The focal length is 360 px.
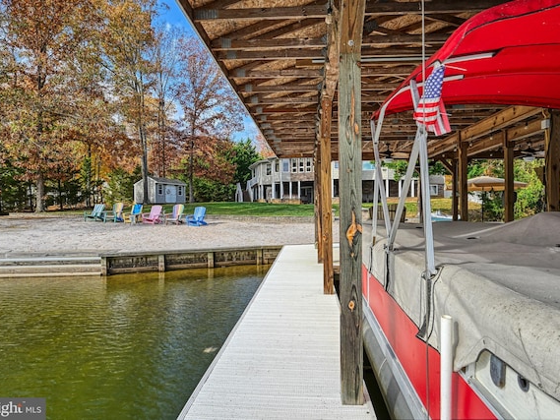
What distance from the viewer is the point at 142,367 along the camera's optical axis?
13.4ft

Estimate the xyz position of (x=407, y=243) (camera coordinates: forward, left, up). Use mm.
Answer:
(2819, -1022, -266)

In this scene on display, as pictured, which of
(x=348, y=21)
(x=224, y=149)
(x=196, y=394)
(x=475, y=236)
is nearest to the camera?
(x=348, y=21)

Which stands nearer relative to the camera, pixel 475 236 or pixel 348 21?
pixel 348 21

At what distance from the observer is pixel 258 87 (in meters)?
4.65

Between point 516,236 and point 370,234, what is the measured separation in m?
1.32

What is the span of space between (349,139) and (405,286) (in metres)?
0.94

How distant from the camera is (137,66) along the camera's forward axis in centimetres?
2100

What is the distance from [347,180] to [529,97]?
237 cm

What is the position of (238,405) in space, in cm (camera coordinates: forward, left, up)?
(238, 27, -130)

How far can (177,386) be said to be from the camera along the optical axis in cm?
369

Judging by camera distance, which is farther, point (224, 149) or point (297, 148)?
point (224, 149)

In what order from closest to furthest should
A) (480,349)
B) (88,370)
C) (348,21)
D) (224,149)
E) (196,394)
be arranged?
(480,349)
(348,21)
(196,394)
(88,370)
(224,149)

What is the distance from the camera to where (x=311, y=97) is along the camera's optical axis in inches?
200

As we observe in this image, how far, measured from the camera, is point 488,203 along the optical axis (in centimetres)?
1528

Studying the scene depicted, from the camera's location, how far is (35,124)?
1690 cm

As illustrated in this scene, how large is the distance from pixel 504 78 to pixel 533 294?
7.01 feet

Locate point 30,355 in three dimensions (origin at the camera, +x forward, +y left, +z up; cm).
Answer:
(451, 307, -179)

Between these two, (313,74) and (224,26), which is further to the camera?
(313,74)

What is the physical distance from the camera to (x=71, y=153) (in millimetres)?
18075

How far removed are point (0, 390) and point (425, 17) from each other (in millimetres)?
5330

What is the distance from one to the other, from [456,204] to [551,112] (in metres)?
5.82

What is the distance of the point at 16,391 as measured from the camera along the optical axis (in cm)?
363
